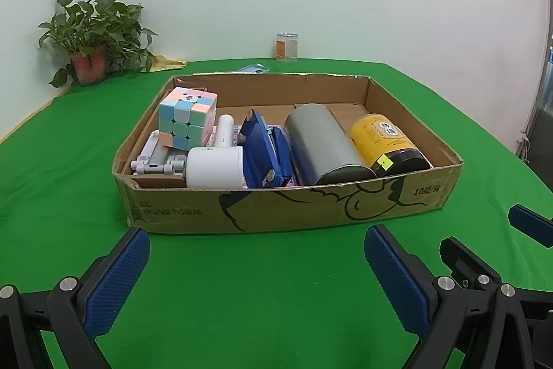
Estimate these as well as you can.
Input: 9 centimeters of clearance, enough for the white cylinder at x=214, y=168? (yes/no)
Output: Yes.
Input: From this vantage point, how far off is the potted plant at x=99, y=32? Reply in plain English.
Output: The potted plant at x=99, y=32 appears at a camera distance of 71.4 centimeters.
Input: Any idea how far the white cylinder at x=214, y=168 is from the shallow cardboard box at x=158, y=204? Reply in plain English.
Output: In the real scene, the white cylinder at x=214, y=168 and the shallow cardboard box at x=158, y=204 are separated by 7.8 centimeters, point to point.
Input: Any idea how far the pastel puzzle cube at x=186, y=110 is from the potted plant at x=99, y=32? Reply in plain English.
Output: The estimated distance from the potted plant at x=99, y=32 to the pastel puzzle cube at x=186, y=110 is 71.5 centimeters.
